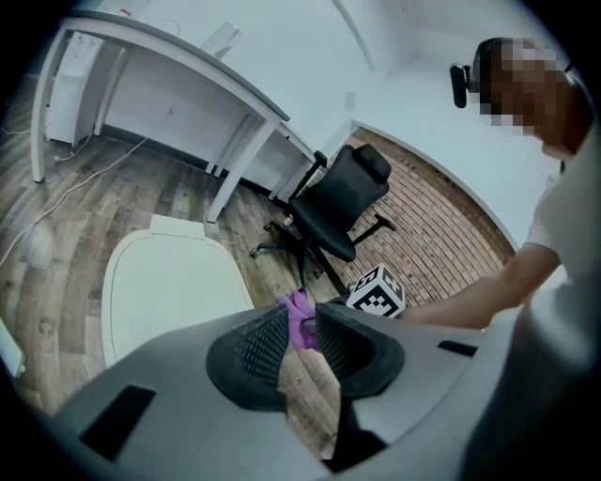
Give the pixel coordinates of the cloth. x=300, y=311
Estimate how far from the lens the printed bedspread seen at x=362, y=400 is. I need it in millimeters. Can't see any printed bedspread.
Point to the black office chair. x=338, y=201
The white desk seen at x=243, y=164 from the spot at pixel x=322, y=239, distance? I need it in millimeters. Approx. 563 mm.
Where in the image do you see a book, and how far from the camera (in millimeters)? Book not found.
